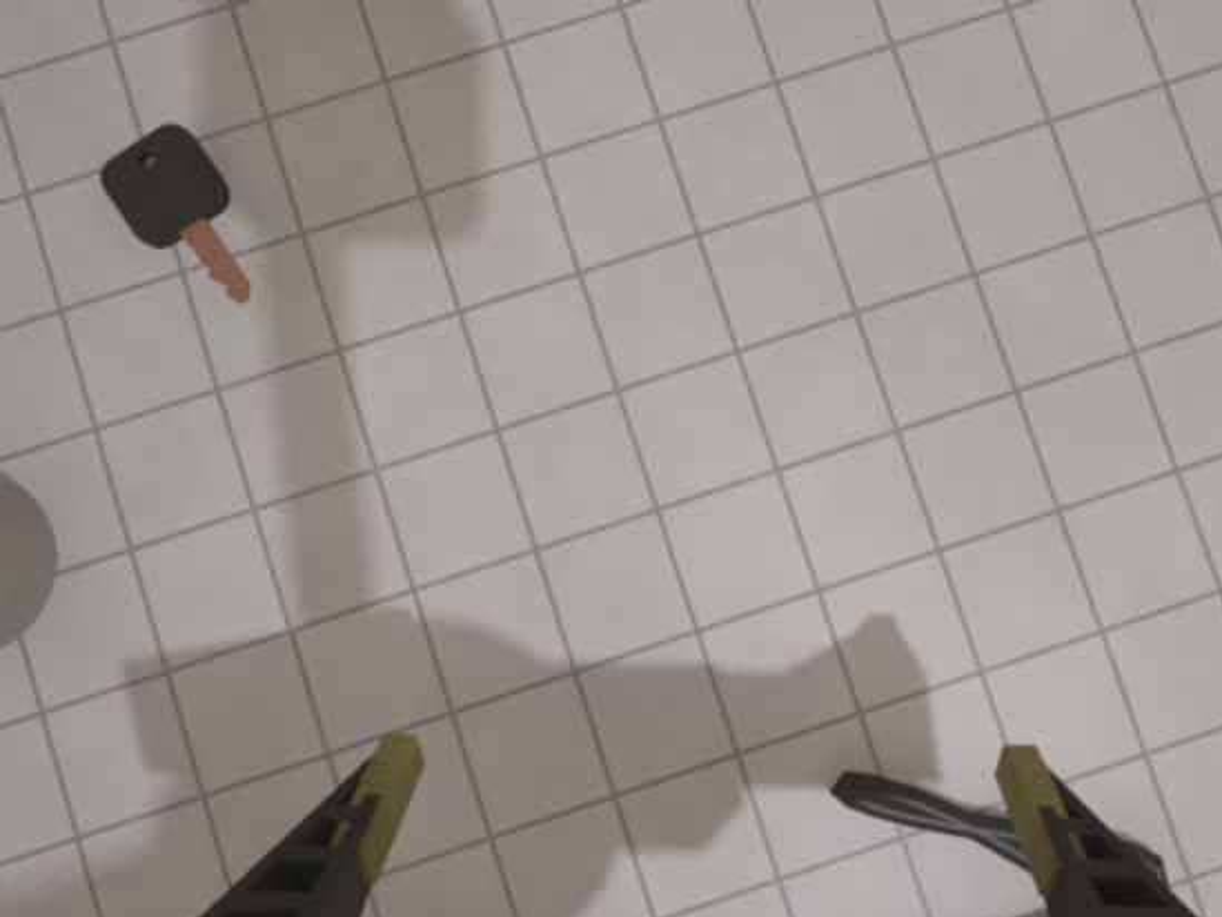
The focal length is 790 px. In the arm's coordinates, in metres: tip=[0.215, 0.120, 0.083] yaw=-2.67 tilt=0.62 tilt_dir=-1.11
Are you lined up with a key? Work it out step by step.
Key: pixel (174, 199)
Where the gripper would land if lowered straight down: (709, 709)
Offset right in the picture ≈ -0.134 m
Offset up in the picture ≈ 0.122 m
Picture right, in the arm's axes = (cos(yaw), sin(yaw)) = (cos(-2.67), sin(-2.67)) = (-0.891, -0.454)
Picture up, in the arm's axes = (-sin(yaw), cos(yaw)) = (0.454, -0.891)
Move = offset right × picture right + offset up × picture up = -0.134 × (-0.891, -0.454) + 0.122 × (0.454, -0.891) = (0.175, -0.048) m
Target = tip + move = (0.215, 0.120) + (0.175, -0.048) = (0.390, 0.072) m
Distance to move = √(0.175² + (-0.048)²) = 0.181 m
Lined up (within 0.02 m)? 0.181 ≥ 0.02, so no
